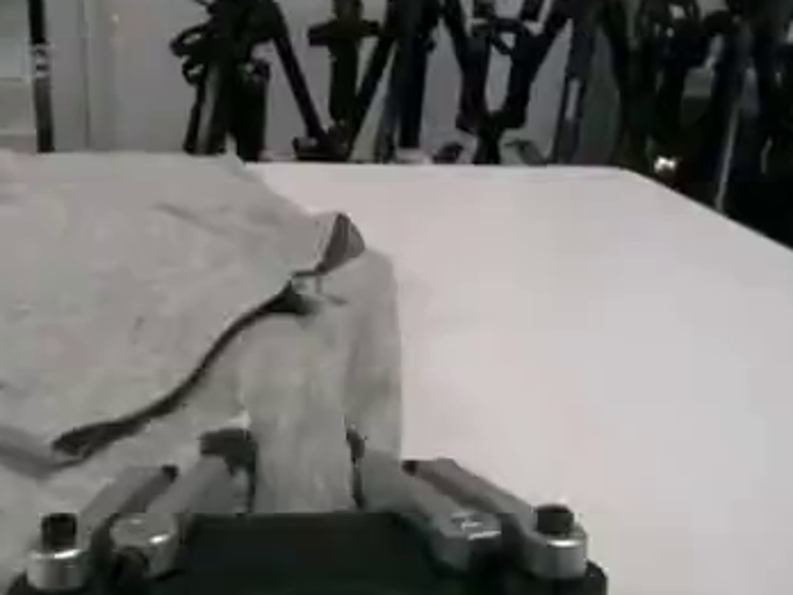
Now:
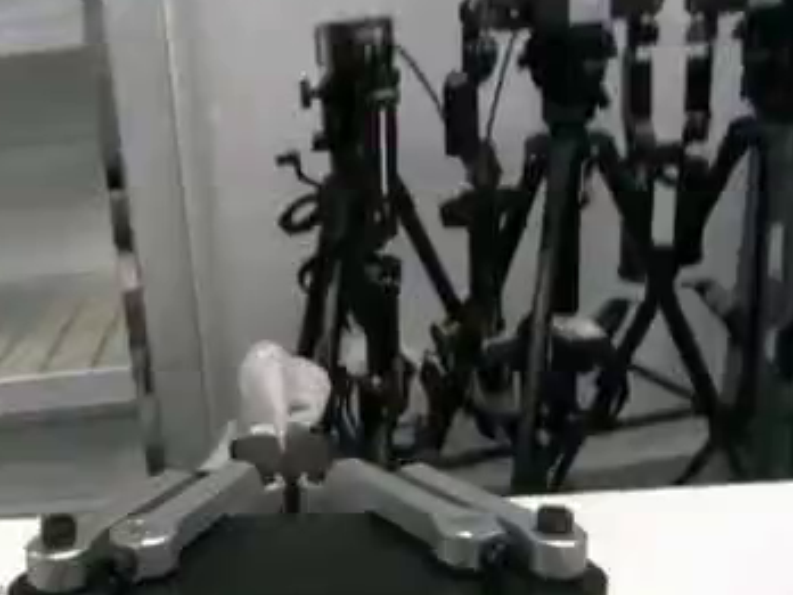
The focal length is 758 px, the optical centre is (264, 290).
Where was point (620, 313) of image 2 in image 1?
[456, 154]
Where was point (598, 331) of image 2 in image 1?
[436, 163]
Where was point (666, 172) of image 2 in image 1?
[503, 38]
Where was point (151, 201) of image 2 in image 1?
[53, 12]
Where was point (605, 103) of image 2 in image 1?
out of view
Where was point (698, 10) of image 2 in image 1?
out of view
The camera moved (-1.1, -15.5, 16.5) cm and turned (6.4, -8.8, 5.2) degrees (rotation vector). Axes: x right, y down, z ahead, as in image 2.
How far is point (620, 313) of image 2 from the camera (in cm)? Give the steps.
Same point in image 1: (456, 154)
Lens distortion: small
Without the rotation = (456, 154) rotated by (-6.4, 8.8, -5.2) degrees = (572, 213)
Disparity in y = 213 - 313 = -100 px
Pixels from centre = 213 - 290 = -77 px
Depth = (focal length * move down - pixels from centre * move ahead) / disparity = (758 * (-15.5) - (-77) * 16.5) / (-100) = (-11749 - (-1270.5)) / (-100) = -10478.5 / (-100) = 104.8 cm
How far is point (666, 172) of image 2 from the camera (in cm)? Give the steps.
Same point in image 1: (503, 38)
Lens distortion: small
Without the rotation = (503, 38) rotated by (-6.4, 8.8, -5.2) degrees = (607, 91)
Disparity in y = 91 - 172 = -81 px
Pixels from centre = 91 - 290 = -199 px
Depth = (focal length * move down - pixels from centre * move ahead) / disparity = (758 * (-15.5) - (-199) * 16.5) / (-81) = (-11749 - (-3283.5)) / (-81) = -8465.5 / (-81) = 104.5 cm
